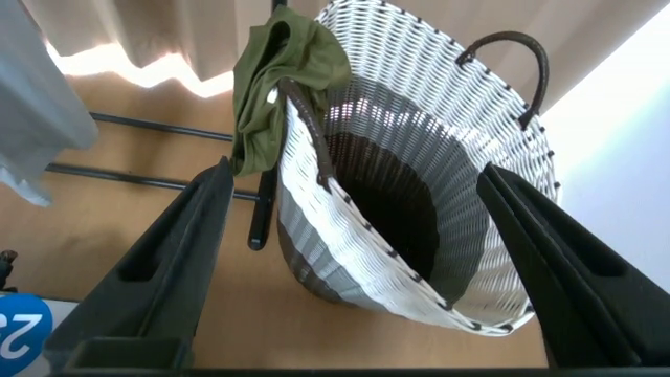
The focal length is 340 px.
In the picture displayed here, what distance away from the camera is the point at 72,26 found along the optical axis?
2.534 ft

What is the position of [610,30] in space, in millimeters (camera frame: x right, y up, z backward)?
(577, 330, -694)

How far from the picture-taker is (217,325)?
0.637 m

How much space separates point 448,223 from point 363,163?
221mm

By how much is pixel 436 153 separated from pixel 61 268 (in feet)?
2.361

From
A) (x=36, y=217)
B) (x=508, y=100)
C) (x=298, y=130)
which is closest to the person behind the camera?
(x=298, y=130)

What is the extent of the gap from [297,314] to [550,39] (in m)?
0.820

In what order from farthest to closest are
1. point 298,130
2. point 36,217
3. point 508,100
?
point 36,217 → point 508,100 → point 298,130

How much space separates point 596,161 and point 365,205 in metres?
0.527

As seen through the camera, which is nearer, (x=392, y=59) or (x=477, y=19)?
(x=392, y=59)

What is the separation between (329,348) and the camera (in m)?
0.661

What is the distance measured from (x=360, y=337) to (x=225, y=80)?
690 millimetres

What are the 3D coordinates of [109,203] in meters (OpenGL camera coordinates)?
(-0.450, -0.027, -0.682)

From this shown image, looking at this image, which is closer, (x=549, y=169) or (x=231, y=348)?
(x=549, y=169)

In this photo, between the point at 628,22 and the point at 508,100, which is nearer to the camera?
the point at 508,100

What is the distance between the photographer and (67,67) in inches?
31.09

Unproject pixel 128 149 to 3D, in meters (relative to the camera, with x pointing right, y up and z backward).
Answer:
(-0.445, 0.089, -0.738)

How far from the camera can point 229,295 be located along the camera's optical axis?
2.171ft

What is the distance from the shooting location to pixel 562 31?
0.744 meters

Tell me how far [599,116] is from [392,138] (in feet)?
1.580

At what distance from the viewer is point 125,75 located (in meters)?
0.809

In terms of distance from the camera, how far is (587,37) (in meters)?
0.723

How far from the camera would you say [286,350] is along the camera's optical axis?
64.4 cm
